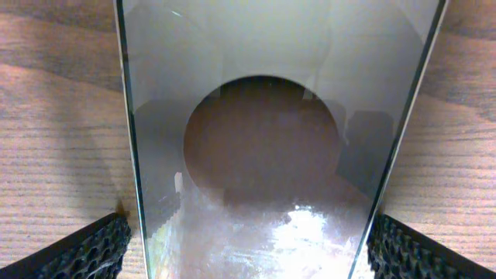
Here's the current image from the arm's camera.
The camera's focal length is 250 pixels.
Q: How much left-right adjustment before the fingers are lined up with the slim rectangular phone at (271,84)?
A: Right 0.007 m
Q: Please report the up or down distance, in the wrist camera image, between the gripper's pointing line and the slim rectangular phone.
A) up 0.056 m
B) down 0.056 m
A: A
